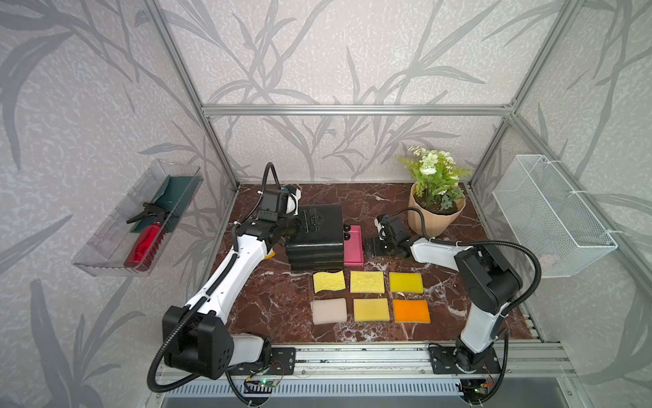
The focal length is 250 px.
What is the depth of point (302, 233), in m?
0.72
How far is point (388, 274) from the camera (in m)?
0.93
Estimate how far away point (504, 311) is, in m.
0.53
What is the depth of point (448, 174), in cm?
85.0
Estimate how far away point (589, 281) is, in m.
0.69
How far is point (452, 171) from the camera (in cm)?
85.4
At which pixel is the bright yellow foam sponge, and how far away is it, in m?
(412, 283), 0.901 m
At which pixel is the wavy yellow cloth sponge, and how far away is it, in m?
(322, 281), 0.894 m
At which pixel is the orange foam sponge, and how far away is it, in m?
(405, 310), 0.842 m
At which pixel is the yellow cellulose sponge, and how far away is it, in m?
(360, 282), 0.901 m
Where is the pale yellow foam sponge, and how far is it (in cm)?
(365, 309), 83.3 cm
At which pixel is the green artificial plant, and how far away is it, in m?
(431, 171), 0.852 m
